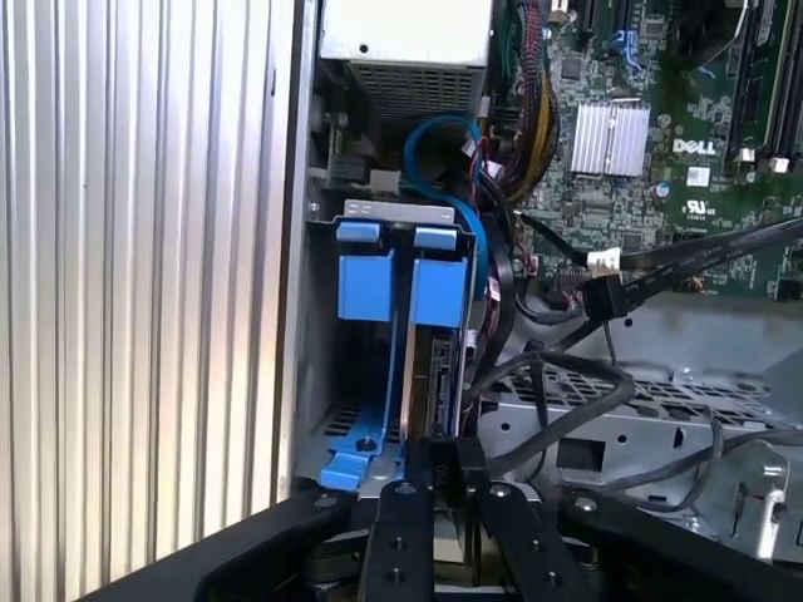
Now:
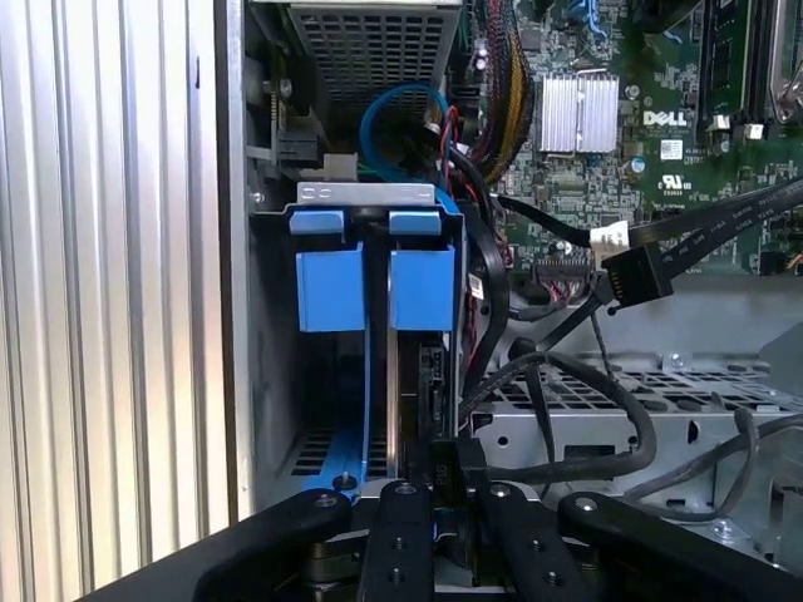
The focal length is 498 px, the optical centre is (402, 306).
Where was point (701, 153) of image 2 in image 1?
[728, 182]
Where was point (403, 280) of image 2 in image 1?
[422, 284]
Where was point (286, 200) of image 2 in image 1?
[336, 210]
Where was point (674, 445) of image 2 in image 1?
[660, 448]
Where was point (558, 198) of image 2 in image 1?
[585, 215]
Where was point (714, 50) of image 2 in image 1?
[748, 85]
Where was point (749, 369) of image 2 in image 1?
[759, 389]
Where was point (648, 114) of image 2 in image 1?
[677, 142]
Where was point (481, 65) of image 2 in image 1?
[521, 91]
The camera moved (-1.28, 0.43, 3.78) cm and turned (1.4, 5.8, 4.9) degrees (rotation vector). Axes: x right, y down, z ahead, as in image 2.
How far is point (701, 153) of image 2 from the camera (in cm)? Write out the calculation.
Match in image 1: (728, 182)
Lens distortion: small
Corrected for the turn = (728, 182) rotated by (-1.4, -5.8, -4.9) degrees = (648, 178)
Shift in x = 648 - 701 = -53 px
Pixels from centre = 648 - 402 = 246 px
Depth = (focal length * move right - pixels from centre * move ahead) / shift = (498 * (-1.28) - 246 * 3.78) / (-53) = (-637.44 - 929.88) / (-53) = -1567.32 / (-53) = 29.6 cm
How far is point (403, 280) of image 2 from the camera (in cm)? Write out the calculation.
Match in image 1: (422, 284)
Lens distortion: small
Corrected for the turn = (422, 284) rotated by (-1.4, -5.8, -4.9) degrees = (370, 297)
Shift in x = 370 - 403 = -33 px
Pixels from centre = 370 - 402 = -32 px
Depth = (focal length * move right - pixels from centre * move ahead) / shift = (498 * (-1.28) - (-32) * 3.78) / (-33) = (-637.44 - (-120.96)) / (-33) = -516.48 / (-33) = 15.7 cm
